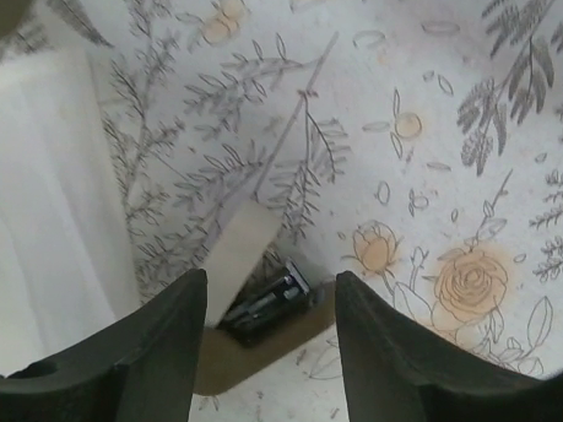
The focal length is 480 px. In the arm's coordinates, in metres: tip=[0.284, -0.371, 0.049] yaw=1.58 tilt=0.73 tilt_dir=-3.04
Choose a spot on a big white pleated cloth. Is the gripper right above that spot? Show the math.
Big white pleated cloth: at (9, 261)
Where the gripper would land: (276, 253)
Error right in the image ≈ -0.093 m
Error up in the image ≈ 0.001 m
Image right, in the arm's axes = (cos(yaw), sin(yaw)) = (cos(1.58), sin(1.58)) = (-0.009, 1.000)
Image up, in the arm's axes = (-sin(yaw), cos(yaw)) = (-1.000, -0.009)
Move = error right × image right + error up × image up = -0.093 × (-0.009, 1.000) + 0.001 × (-1.000, -0.009) = (0.000, -0.093) m
Target = tip + move = (0.284, -0.371) + (0.000, -0.093) = (0.284, -0.464) m
Distance to move = √(0.000² + (-0.093)²) = 0.093 m
Lined up (within 0.02 m)? 0.093 ≥ 0.02, so no
